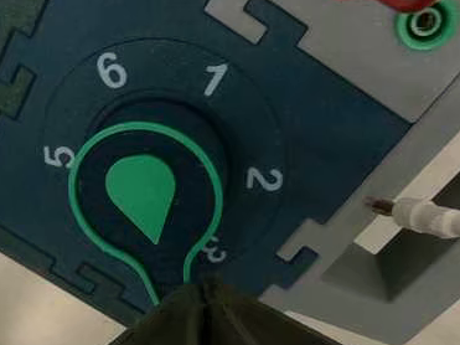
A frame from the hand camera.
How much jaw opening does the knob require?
About 0.045 meters.
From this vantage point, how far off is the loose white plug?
About 0.122 meters.
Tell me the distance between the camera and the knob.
About 0.138 meters.
